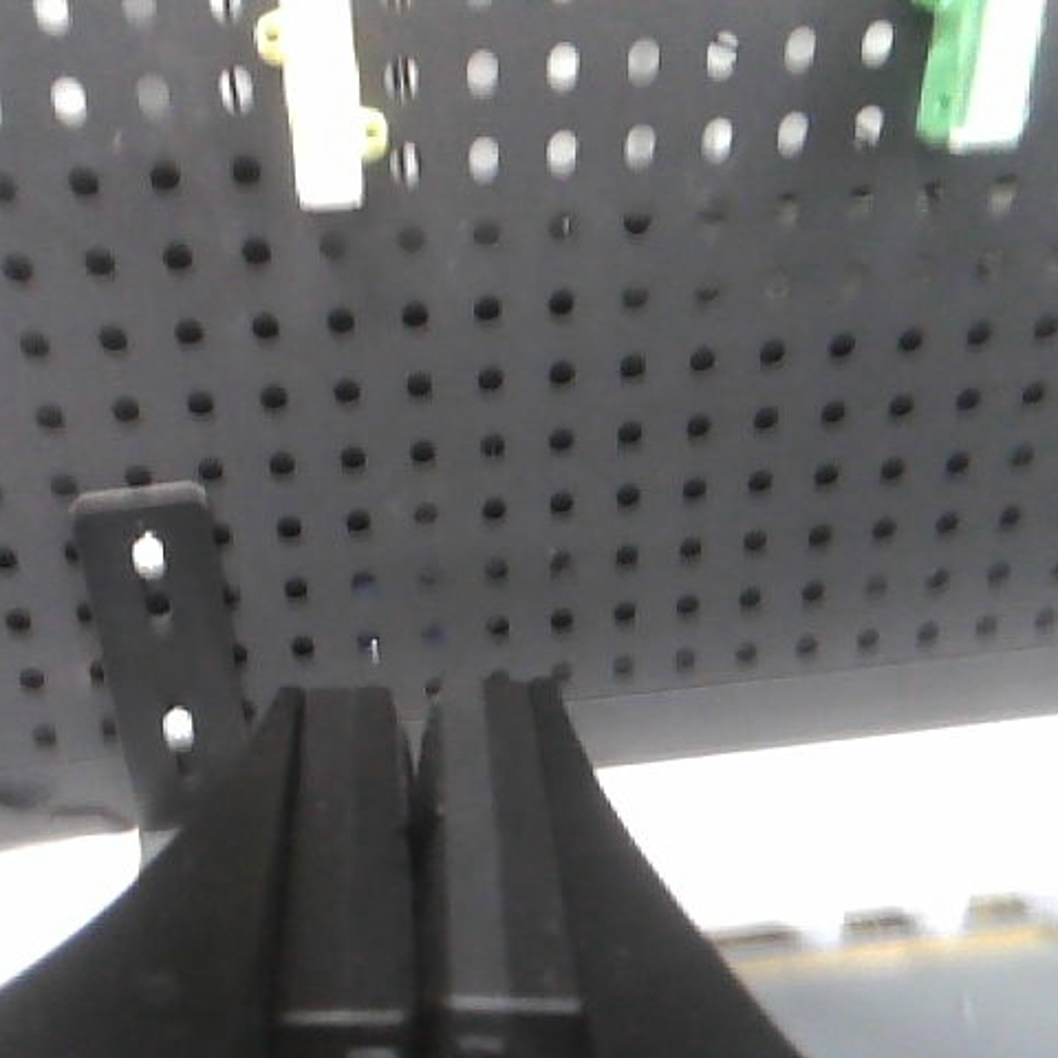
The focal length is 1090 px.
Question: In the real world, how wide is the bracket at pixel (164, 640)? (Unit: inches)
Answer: Approx. 1.2 in.

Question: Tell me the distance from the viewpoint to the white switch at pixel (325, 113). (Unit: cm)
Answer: Approx. 19.8 cm.

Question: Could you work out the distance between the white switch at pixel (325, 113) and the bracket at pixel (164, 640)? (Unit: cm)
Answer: Approx. 12.4 cm.

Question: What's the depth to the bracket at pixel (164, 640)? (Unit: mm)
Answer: Approx. 253 mm.

